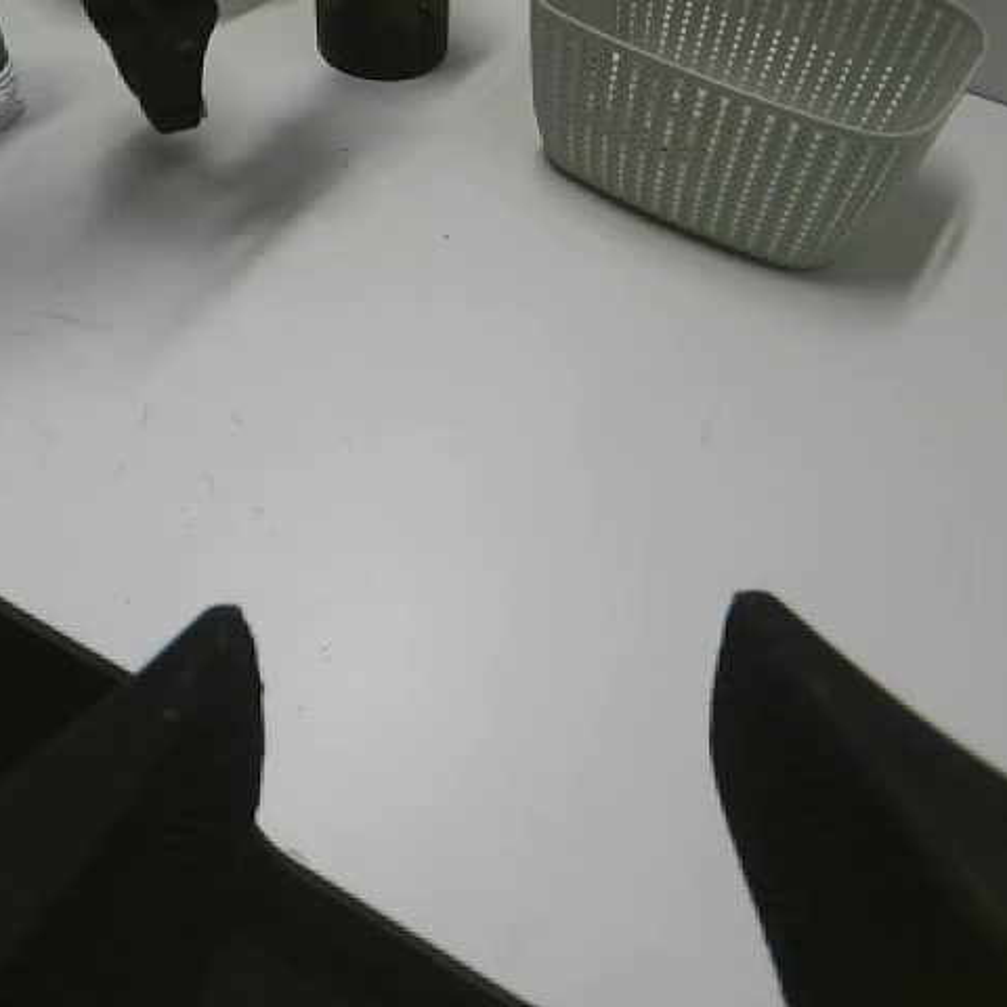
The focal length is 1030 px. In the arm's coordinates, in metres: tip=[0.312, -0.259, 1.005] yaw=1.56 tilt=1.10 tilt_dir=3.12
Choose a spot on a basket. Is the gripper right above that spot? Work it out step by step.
Basket: at (752, 116)
Spot straight below the gripper: below the picture
Error right in the picture ≈ 0.124 m
Error up in the picture ≈ 0.345 m
Picture right, in the arm's axes = (cos(yaw), sin(yaw)) = (cos(1.56), sin(1.56)) = (0.011, 1.000)
Picture up, in the arm's axes = (-sin(yaw), cos(yaw)) = (-1.000, 0.011)
Move = error right * picture right + error up * picture up = 0.124 * (0.011, 1.000) + 0.345 * (-1.000, 0.011) = (-0.344, 0.128) m
Target = tip + move = (0.312, -0.259) + (-0.344, 0.128) = (-0.032, -0.131) m
Distance to move = sqrt((-0.344)^2 + 0.128^2) = 0.367 m
Lined up (within 0.02 m)? 0.367 >= 0.02, so no
